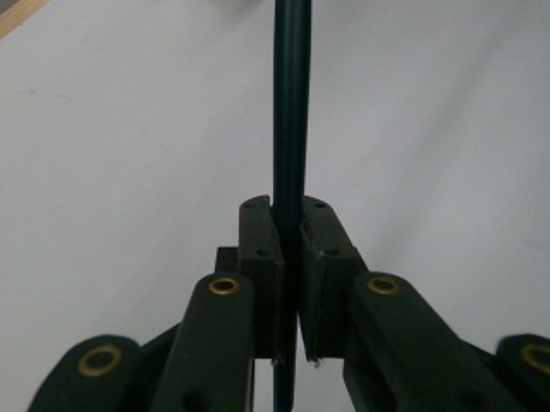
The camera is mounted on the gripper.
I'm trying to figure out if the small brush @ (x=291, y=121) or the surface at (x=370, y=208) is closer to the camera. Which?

It's the small brush @ (x=291, y=121).

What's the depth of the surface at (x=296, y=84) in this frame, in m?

Somewhere near 0.074 meters.

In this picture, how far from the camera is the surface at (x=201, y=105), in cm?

Depth: 23.9 centimeters.

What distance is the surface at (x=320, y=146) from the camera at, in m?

Maybe 0.209 meters.

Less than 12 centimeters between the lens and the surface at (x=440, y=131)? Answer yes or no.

No

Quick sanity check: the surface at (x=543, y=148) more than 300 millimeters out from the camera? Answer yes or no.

No

